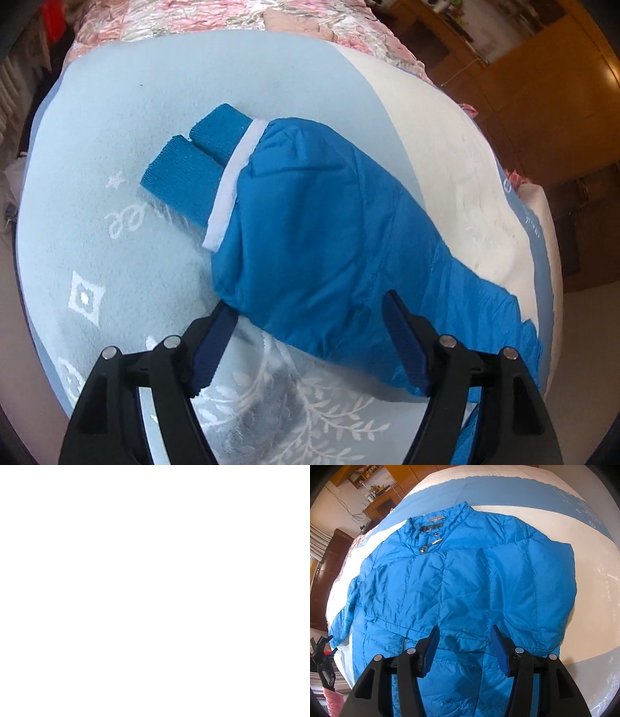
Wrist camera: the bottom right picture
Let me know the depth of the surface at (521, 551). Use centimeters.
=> roughly 14.3 centimeters
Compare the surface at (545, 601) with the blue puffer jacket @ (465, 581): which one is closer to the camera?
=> the surface at (545, 601)
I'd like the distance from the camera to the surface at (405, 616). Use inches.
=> roughly 6.5 inches
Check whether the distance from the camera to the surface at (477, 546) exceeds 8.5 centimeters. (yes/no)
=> yes
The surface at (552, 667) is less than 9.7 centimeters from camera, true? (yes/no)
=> yes
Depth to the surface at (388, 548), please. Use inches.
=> roughly 9.6 inches
